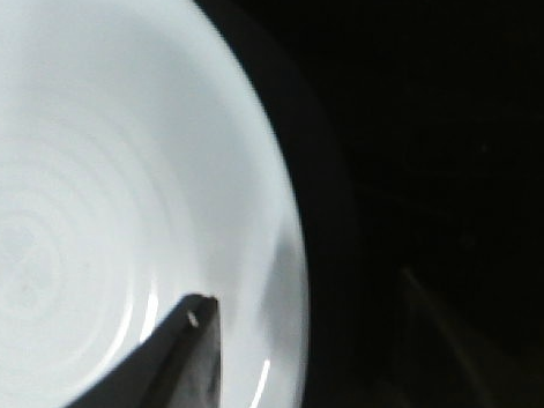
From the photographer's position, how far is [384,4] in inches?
5.05

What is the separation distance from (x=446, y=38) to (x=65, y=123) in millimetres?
97

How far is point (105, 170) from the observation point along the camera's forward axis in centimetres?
14.6

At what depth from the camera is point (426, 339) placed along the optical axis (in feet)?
0.35

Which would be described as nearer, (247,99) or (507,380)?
(507,380)

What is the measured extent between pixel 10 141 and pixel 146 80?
0.05m

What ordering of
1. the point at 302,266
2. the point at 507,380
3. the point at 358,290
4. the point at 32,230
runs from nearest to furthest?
1. the point at 507,380
2. the point at 302,266
3. the point at 358,290
4. the point at 32,230

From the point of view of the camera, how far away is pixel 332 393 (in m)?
0.14

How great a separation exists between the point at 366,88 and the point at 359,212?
0.03 meters

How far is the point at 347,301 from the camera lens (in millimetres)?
137

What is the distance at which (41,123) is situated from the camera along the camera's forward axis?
152 millimetres

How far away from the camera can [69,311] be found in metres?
0.15

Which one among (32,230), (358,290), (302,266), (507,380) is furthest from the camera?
(32,230)

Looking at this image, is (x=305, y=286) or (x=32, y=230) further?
(x=32, y=230)

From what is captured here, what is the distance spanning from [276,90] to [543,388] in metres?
0.09

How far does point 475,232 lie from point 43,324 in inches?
4.47

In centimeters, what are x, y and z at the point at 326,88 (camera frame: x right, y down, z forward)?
(1.3, -2.8, 13.5)

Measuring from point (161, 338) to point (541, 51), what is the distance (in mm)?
95

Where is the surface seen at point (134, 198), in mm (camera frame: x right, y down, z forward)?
(-34, -2, 143)

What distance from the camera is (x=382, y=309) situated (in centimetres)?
13.4

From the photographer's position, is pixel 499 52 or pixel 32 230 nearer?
pixel 499 52

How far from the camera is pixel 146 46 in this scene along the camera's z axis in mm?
132

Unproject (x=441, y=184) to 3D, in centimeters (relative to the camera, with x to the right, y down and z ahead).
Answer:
(3.8, -0.4, 12.7)
